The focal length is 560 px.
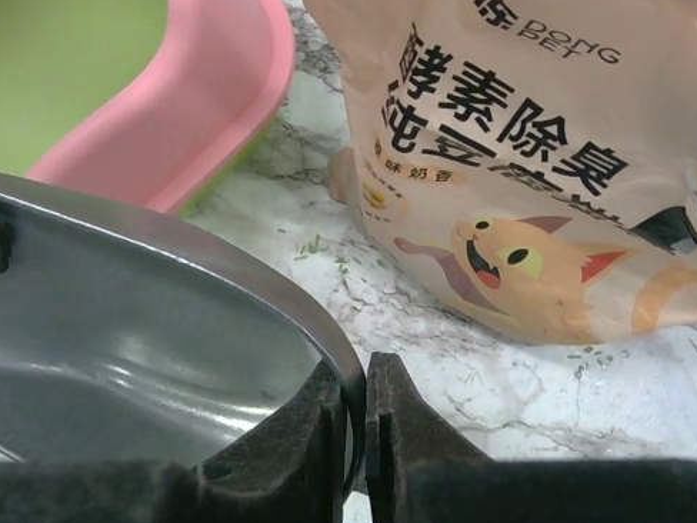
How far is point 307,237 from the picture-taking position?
42.1 cm

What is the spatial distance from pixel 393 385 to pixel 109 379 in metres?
0.090

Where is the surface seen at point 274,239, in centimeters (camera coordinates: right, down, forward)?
(-5.4, -1.6, 42.3)

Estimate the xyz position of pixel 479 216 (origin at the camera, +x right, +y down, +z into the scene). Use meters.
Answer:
(0.067, -0.023, 0.285)

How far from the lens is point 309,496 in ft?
0.268

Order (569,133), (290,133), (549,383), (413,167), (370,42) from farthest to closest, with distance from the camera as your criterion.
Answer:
1. (290,133)
2. (549,383)
3. (413,167)
4. (370,42)
5. (569,133)

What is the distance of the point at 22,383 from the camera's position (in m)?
0.154

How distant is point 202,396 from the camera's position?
160 mm

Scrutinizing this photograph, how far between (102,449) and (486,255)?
8.31 inches

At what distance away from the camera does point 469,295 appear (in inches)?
13.19

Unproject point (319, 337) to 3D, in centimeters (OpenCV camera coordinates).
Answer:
(-0.6, 1.7, 12.3)

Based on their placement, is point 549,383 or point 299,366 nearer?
point 299,366

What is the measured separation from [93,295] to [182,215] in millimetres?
290

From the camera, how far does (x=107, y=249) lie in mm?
141

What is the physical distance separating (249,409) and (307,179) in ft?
0.948

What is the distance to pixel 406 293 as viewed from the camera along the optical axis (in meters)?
0.407

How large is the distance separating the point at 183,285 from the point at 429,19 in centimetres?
12.3

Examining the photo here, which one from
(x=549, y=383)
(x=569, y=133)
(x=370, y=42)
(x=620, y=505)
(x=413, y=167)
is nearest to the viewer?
(x=620, y=505)

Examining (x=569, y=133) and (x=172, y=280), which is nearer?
(x=172, y=280)

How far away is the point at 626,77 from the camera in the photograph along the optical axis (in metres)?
0.176

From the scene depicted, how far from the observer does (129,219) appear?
0.413ft

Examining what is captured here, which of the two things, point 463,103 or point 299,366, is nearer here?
point 299,366

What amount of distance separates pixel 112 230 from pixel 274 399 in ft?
0.204
